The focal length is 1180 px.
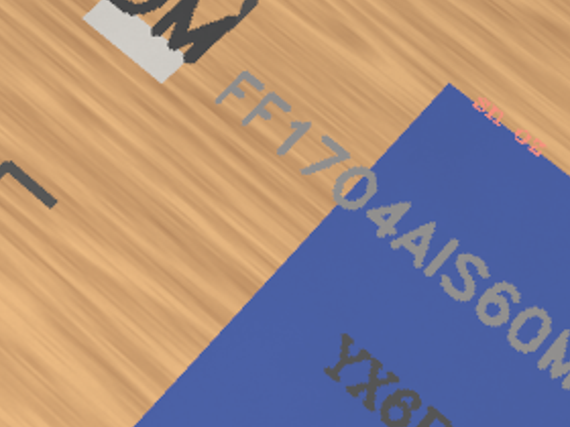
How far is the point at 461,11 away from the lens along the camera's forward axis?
24.6 cm

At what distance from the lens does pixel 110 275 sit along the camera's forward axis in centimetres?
22.2

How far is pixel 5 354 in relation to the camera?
0.22 m

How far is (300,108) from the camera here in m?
0.24

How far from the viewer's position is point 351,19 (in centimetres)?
24.4

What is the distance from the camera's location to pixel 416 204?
0.23 m
